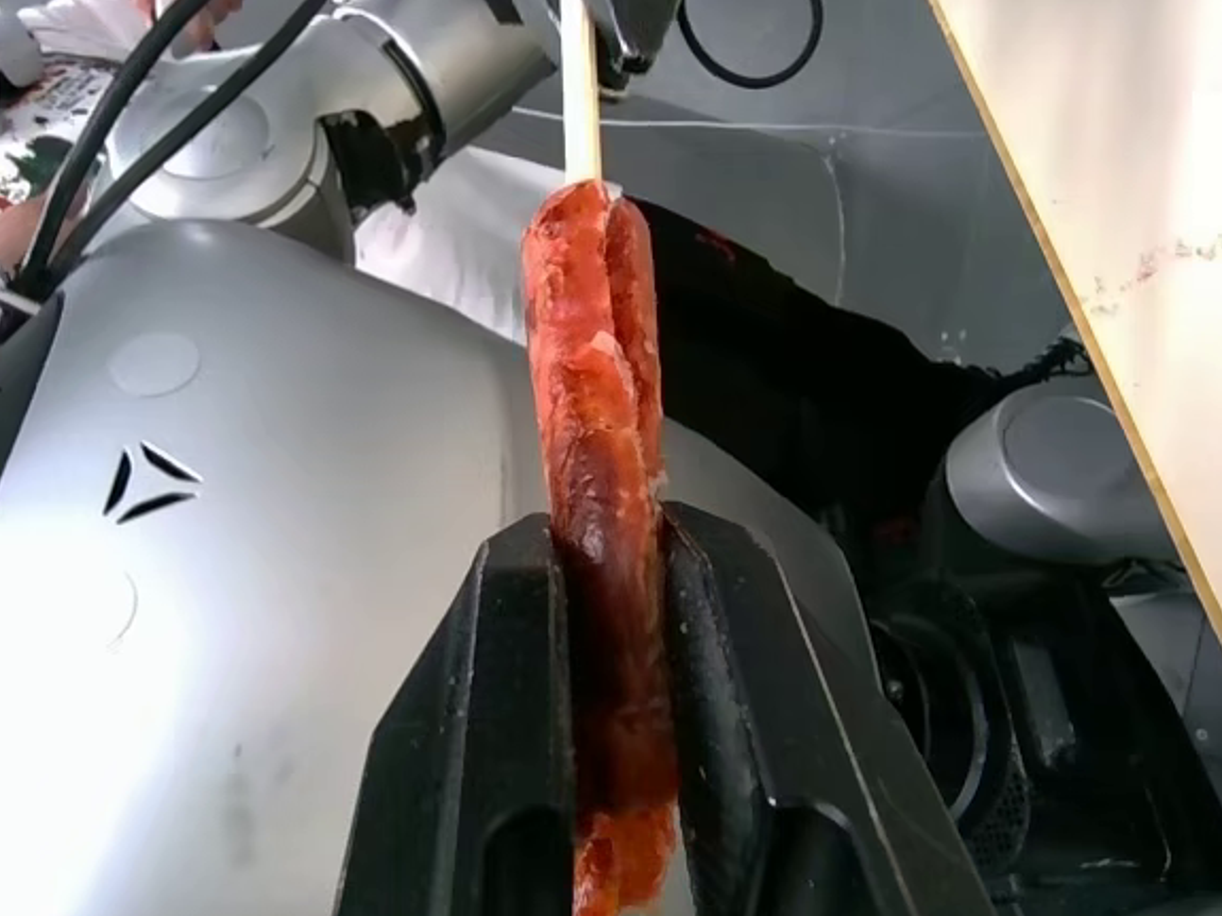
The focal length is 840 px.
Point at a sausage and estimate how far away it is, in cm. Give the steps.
Pixel: (587, 241)
Edges: (582, 183), (628, 907)
Apparent size = sqrt((628 - 582)^2 + (907 - 183)^2) = 725 px
Real size ≈ 8.0 cm
Distance = focal length * real size / apparent size = 840 * 8.0 / 725 = 9.3 cm
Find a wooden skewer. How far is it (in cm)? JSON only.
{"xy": [576, 28], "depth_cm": 12.1}
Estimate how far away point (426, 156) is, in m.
0.300
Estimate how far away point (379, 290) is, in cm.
24.5
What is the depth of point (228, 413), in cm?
19.5
